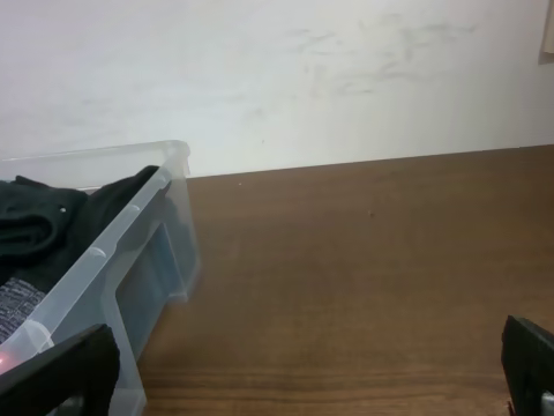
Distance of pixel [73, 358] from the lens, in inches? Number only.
3
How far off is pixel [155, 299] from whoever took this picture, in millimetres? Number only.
336
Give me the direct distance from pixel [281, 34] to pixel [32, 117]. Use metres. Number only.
0.43
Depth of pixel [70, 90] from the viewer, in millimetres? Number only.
600
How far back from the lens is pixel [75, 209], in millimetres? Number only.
302
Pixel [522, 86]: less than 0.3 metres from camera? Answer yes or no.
No
